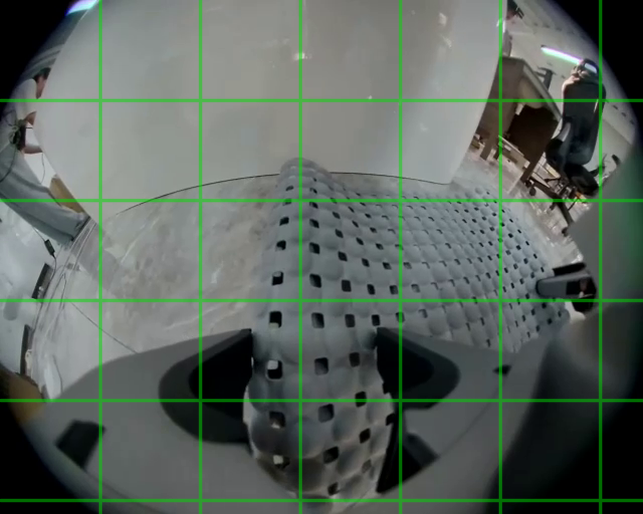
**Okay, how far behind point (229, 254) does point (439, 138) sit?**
3.6 cm

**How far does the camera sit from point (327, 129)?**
21.6 cm

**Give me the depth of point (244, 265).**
16.2 cm

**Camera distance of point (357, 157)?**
25.6 cm

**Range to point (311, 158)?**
25.9 cm

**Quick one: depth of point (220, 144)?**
21.8 cm

